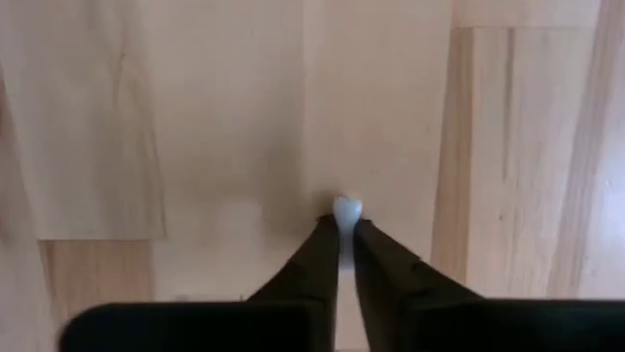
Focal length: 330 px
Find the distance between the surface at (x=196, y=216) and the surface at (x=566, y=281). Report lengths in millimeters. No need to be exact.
126 mm
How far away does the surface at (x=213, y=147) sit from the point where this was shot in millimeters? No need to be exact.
98 mm
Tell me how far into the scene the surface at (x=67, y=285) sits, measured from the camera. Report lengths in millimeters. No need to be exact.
111 mm
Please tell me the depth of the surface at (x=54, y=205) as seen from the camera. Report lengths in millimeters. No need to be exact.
104 mm
